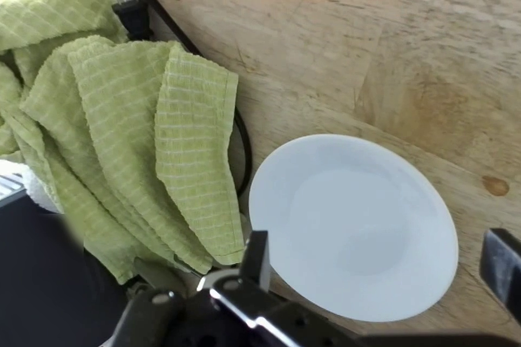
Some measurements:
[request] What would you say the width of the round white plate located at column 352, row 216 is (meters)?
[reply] around 0.17m
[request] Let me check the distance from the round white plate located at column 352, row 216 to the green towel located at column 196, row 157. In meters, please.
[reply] around 0.14m
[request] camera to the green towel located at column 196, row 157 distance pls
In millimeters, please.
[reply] around 329mm
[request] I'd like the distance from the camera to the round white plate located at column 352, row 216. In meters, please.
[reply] around 0.32m
